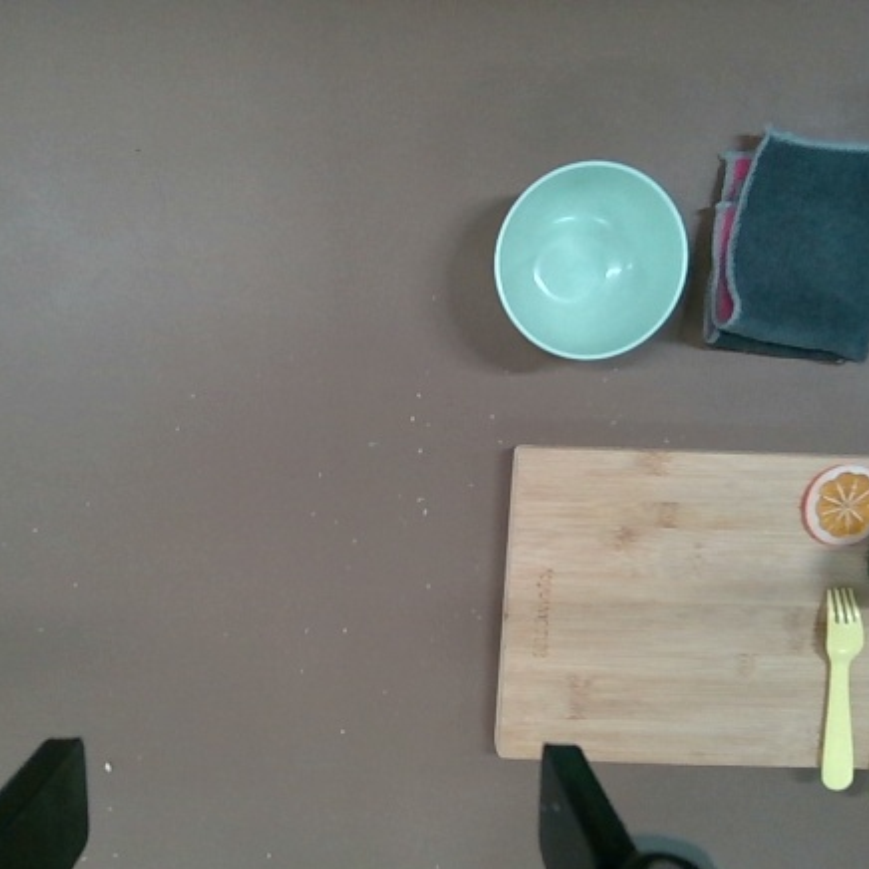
How far to the side of the end effector does the blue bowl @ x=590, y=250 lie?
A) 16.1 centimeters to the right
B) 16.1 centimeters to the left
A)
you need to point at the blue bowl @ x=590, y=250 - up or down in your camera picture?
A) up
B) down
A)
What's the approach-axis offset to the blue bowl @ x=590, y=250 from the fingertips?
A) 37.1 centimeters
B) 55.7 centimeters
A)
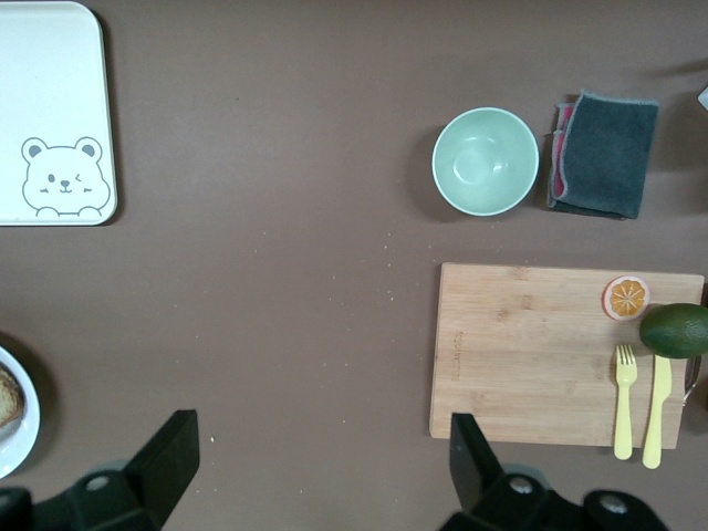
How far to the side of the end effector does the blue bowl @ x=485, y=154 lie?
A) 17.0 centimeters to the right
B) 17.0 centimeters to the left
A)
you need to point at the blue bowl @ x=485, y=154 - up or down in your camera picture?
A) down
B) up
B)
What's the approach-axis offset to the blue bowl @ x=485, y=154 from the fingertips?
A) 37.4 centimeters
B) 18.8 centimeters
A)
